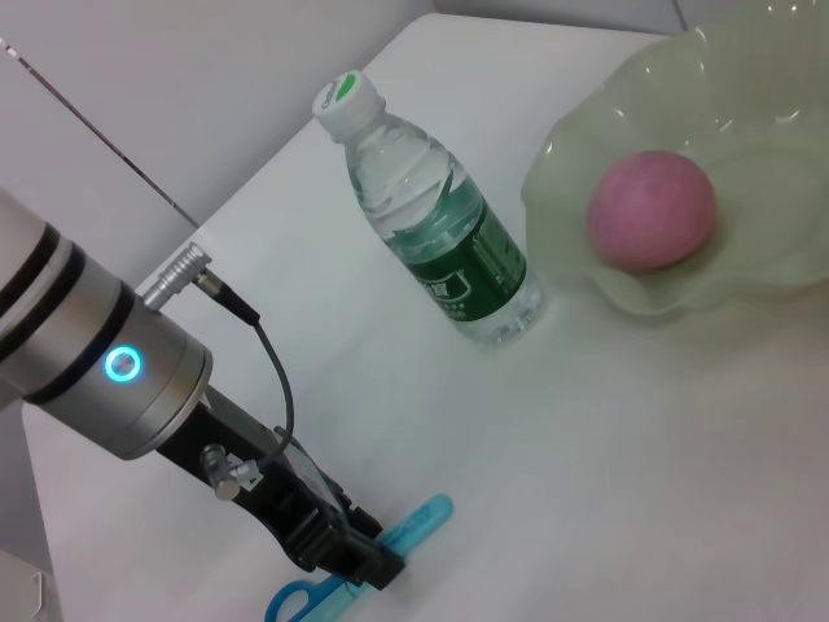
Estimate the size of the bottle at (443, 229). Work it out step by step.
True size ≈ 17.5 cm
Edge pixels: (327, 87), (524, 328)
Size in the image = √((524 - 327)² + (328 - 87)²) = 311 px
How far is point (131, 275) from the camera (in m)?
0.84
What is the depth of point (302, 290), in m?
0.63
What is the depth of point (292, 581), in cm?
44.0
